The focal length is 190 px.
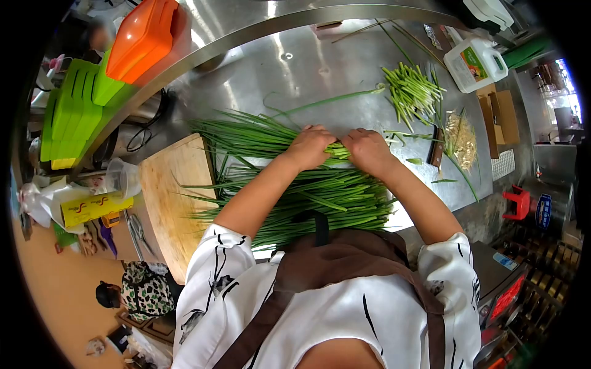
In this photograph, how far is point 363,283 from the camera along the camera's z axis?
20.8cm

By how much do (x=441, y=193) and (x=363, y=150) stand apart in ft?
1.14

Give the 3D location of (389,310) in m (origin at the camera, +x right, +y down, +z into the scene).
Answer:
(0.106, 0.147, 0.169)

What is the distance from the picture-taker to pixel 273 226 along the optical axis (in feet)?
1.51

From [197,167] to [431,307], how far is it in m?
0.61

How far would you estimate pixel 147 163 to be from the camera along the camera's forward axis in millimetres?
518

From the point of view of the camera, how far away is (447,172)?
1.490 feet

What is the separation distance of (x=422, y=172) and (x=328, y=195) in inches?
11.37

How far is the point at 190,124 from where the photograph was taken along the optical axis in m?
0.54

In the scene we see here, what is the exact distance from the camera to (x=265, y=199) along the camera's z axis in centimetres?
33.1

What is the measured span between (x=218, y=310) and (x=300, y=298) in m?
0.10

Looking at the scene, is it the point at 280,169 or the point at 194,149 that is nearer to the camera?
the point at 280,169

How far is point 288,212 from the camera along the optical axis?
0.46 m

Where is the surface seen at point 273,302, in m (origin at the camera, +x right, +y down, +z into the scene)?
(-0.029, 0.132, 0.185)

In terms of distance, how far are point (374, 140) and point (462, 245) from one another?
0.868ft

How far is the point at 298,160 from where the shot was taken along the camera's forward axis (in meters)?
0.37

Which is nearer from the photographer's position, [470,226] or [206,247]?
[206,247]

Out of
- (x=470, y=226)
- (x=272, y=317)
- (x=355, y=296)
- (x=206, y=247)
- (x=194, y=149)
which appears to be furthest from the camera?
(x=470, y=226)

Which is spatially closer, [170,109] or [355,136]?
[355,136]

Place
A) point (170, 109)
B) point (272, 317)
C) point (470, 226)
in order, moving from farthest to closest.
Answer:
point (470, 226) > point (170, 109) > point (272, 317)

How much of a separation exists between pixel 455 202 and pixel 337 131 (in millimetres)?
464

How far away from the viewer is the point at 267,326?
0.16m

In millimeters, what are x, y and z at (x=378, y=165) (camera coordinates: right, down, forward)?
(151, -38, 341)
